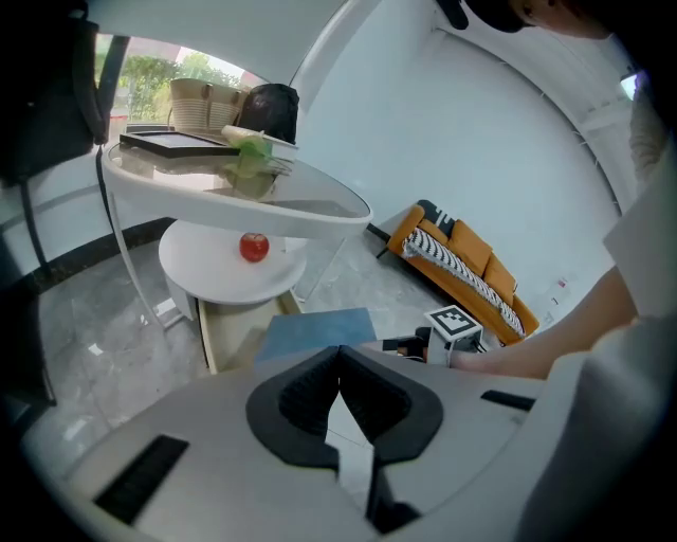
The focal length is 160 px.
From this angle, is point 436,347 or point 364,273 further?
point 364,273

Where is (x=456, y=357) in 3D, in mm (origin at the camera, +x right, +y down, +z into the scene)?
(148, 112, 158)

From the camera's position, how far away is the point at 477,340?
0.604ft

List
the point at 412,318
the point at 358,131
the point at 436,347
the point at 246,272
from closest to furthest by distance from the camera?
the point at 436,347, the point at 246,272, the point at 412,318, the point at 358,131

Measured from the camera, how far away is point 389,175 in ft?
5.248

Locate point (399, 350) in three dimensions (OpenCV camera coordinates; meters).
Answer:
(0.083, 0.113, 0.196)

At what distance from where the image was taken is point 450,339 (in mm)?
163

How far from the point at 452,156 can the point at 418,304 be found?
1.569 meters

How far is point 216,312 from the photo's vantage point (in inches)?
14.26

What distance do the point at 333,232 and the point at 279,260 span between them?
1.077ft

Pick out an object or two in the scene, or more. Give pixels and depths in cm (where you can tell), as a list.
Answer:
- orange sofa (468, 258): 133.8 cm
- book (315, 332)
- woven basket (204, 105)
- black bag (269, 111)
- red apple (254, 246): 38.7 cm
- drawer (226, 330): 34.9 cm

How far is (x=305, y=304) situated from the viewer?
0.659m

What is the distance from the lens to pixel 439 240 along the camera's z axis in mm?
1435

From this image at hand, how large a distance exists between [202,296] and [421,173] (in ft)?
6.562

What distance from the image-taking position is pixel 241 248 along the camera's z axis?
0.380 metres

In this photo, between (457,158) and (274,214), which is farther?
(457,158)

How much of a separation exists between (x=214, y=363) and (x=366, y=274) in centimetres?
97.9

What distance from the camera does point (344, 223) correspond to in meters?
0.195
